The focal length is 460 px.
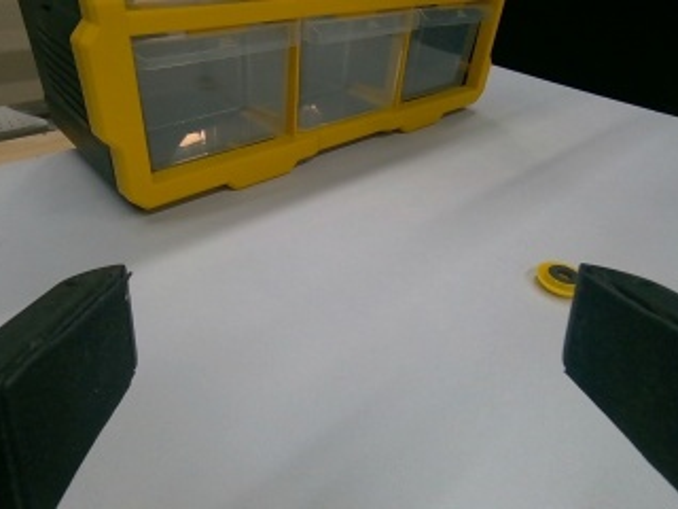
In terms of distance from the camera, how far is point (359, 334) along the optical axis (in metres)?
0.229

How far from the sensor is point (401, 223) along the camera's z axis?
0.315 metres

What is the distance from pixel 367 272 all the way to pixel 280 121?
5.70 inches

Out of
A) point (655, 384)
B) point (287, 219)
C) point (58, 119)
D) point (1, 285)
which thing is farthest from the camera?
point (58, 119)

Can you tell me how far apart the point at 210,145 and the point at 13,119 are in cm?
108.6

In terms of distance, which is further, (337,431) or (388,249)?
(388,249)

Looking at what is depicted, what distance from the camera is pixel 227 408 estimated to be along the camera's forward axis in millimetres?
187

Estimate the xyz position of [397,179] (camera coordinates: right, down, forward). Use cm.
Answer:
(4.5, -5.9, 36.5)

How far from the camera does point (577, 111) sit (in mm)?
535

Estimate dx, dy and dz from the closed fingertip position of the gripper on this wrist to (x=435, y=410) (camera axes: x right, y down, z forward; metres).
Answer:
(0.041, 0.059, 0.085)

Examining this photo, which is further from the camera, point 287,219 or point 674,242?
point 674,242

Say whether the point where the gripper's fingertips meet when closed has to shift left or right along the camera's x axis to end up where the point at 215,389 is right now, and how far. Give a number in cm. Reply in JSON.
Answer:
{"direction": "left", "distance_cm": 5.3}

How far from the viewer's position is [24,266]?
24.1 centimetres

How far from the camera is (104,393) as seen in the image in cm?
7.5

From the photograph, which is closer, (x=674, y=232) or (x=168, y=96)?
(x=168, y=96)

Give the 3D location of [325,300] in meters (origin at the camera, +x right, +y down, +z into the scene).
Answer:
(-0.008, 0.024, 0.246)

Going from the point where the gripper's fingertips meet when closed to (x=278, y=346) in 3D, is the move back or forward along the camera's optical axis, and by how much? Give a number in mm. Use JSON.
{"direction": "forward", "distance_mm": 103}

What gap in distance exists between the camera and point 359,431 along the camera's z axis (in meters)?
0.187

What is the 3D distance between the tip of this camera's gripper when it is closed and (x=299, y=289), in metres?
0.139

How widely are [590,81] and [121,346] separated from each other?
0.887 meters

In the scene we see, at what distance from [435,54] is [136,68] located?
0.296 m

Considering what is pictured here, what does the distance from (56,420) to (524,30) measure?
935 mm

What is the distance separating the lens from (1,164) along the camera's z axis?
332 millimetres

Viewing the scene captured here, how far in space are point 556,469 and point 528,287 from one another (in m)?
0.112

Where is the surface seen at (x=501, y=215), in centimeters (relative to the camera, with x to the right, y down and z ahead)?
(11.4, -2.8, 33.6)

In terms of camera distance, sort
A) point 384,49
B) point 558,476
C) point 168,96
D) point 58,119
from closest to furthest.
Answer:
1. point 558,476
2. point 168,96
3. point 58,119
4. point 384,49

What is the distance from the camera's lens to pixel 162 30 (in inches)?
9.35
